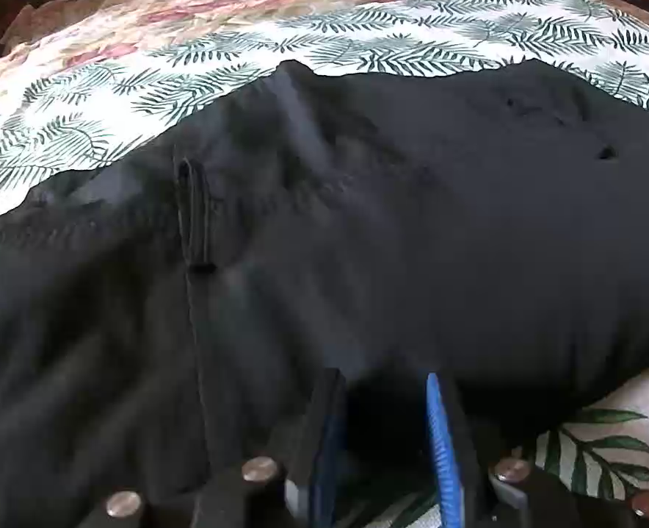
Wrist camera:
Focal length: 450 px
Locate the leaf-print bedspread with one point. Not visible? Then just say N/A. (468, 23)
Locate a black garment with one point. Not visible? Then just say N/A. (395, 251)
